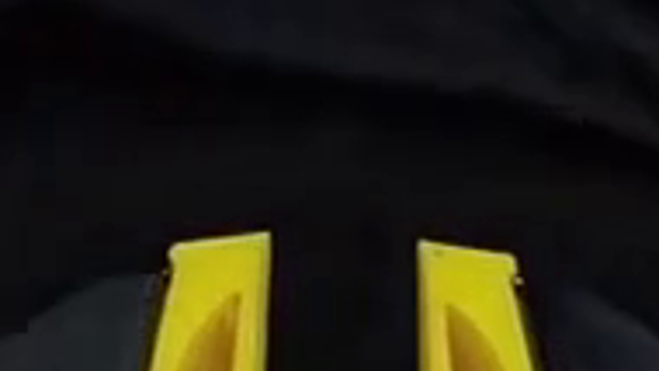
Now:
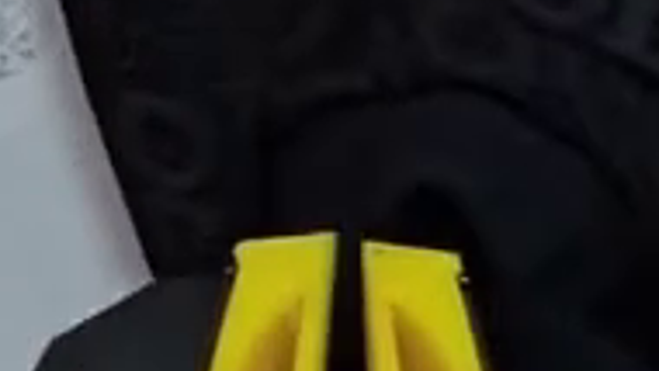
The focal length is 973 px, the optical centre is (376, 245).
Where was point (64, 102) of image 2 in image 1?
out of view
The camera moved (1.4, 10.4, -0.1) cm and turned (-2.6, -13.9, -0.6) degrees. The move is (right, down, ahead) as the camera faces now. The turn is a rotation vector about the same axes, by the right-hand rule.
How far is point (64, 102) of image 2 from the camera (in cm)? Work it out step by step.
Match in image 1: out of view, so can't triangulate
Depth by eye: about 26.6 cm
